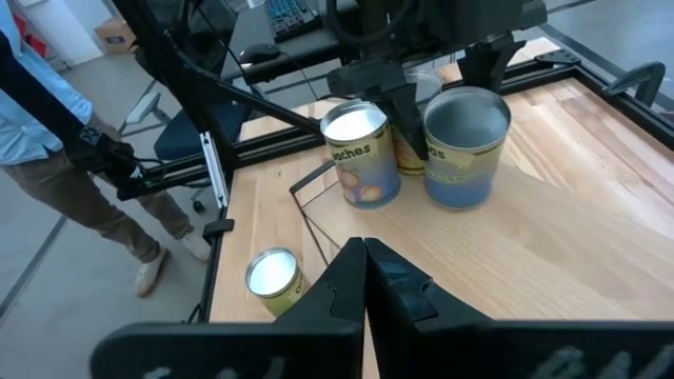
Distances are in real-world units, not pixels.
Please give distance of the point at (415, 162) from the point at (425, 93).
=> Roughly 7.7 cm
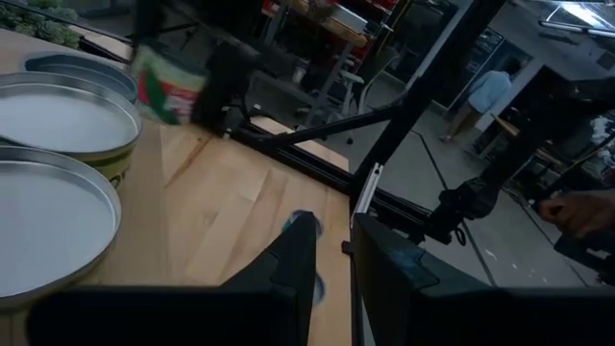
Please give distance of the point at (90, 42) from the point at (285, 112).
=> Roughly 237.3 cm
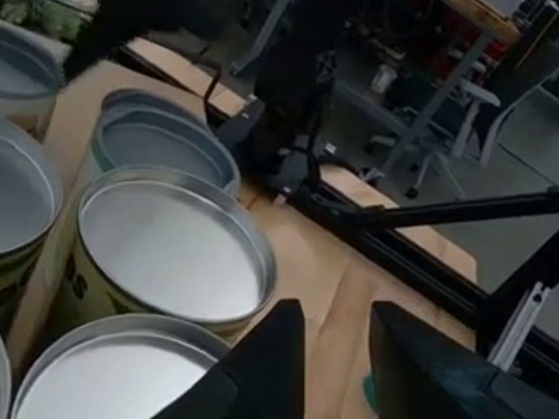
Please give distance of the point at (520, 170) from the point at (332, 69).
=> Roughly 351.6 cm
